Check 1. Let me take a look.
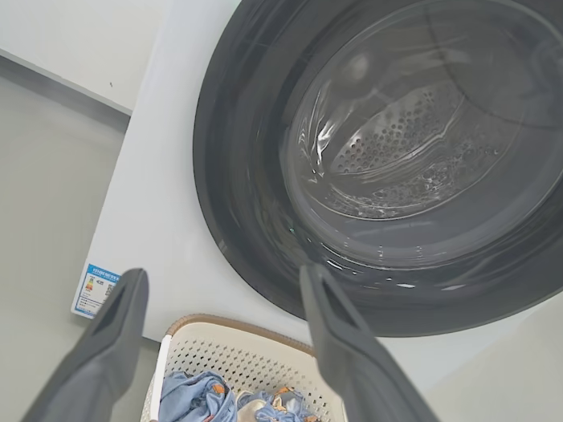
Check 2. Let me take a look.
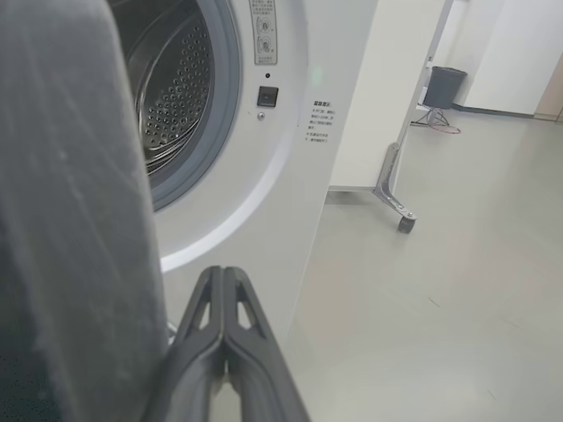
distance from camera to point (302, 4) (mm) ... 396
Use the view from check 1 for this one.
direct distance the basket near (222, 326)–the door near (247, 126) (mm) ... 290
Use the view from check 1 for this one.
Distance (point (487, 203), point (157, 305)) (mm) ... 441
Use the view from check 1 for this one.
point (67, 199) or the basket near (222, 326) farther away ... point (67, 199)
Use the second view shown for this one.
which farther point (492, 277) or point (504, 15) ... point (504, 15)
